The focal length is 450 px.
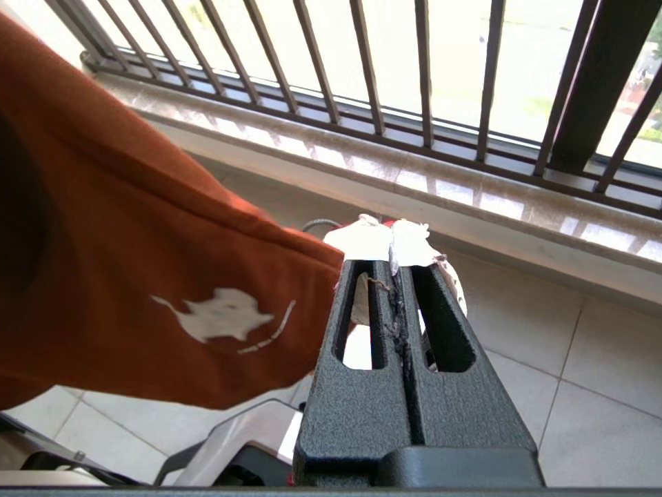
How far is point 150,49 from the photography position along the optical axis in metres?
1.48

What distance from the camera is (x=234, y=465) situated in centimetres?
95.1

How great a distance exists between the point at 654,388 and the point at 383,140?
90.4cm

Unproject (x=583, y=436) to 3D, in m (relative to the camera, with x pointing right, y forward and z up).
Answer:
(0.604, 1.029, -0.449)

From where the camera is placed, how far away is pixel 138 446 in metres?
1.27

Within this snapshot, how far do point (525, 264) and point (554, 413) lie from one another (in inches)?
15.10

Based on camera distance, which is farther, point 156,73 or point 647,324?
point 156,73

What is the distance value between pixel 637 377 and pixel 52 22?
2.14 m

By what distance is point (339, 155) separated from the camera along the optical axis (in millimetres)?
1242

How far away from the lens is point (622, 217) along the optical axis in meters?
0.95

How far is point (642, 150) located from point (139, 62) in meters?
1.54

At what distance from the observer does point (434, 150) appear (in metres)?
1.09

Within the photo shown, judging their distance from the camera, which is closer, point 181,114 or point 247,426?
point 247,426

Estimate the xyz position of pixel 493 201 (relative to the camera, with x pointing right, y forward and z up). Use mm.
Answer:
(392, 1055, 114)

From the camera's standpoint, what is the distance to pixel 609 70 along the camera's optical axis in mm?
732

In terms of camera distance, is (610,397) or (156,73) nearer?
(610,397)

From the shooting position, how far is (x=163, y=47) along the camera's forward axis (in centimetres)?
137.9

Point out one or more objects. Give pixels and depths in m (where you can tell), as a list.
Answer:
- stone sill (527, 206): 1.028 m
- printed leg (112, 242)
